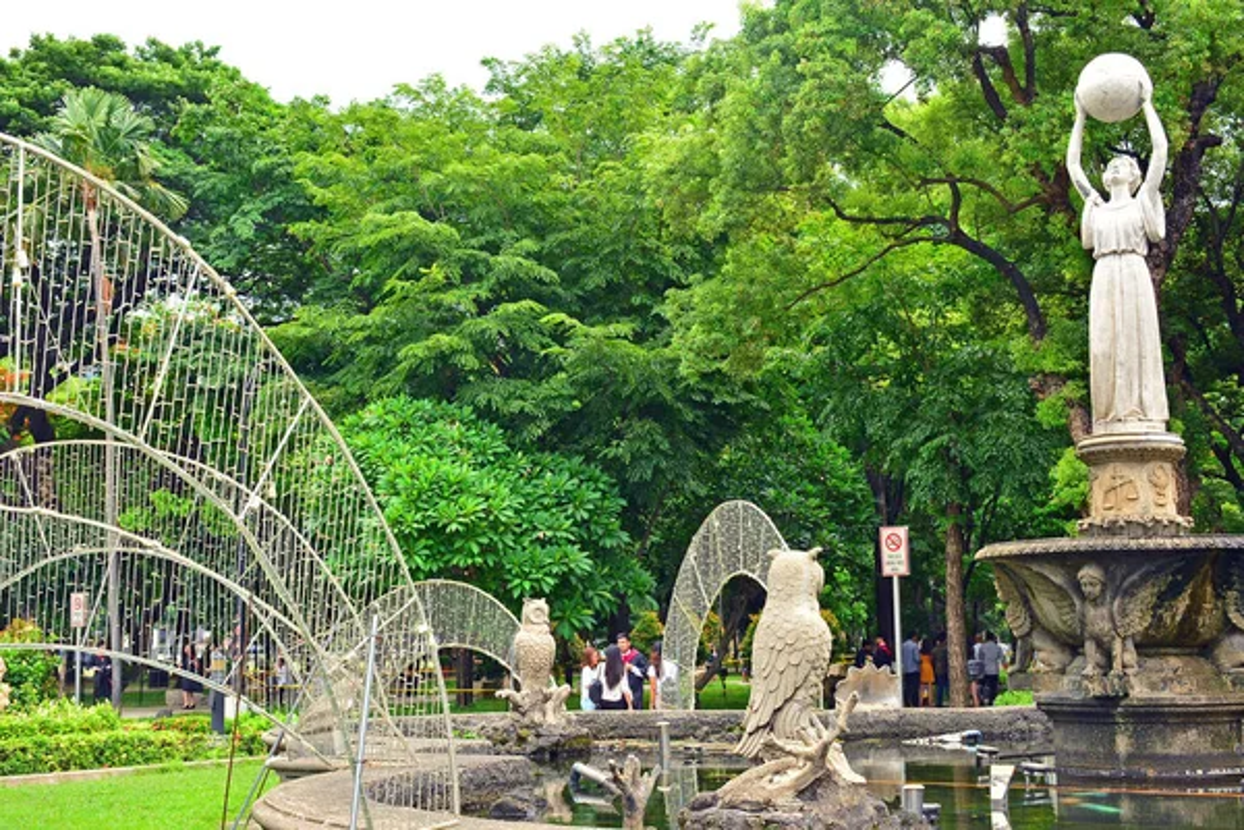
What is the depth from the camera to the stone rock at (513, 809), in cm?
1120.3
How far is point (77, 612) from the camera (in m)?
16.031
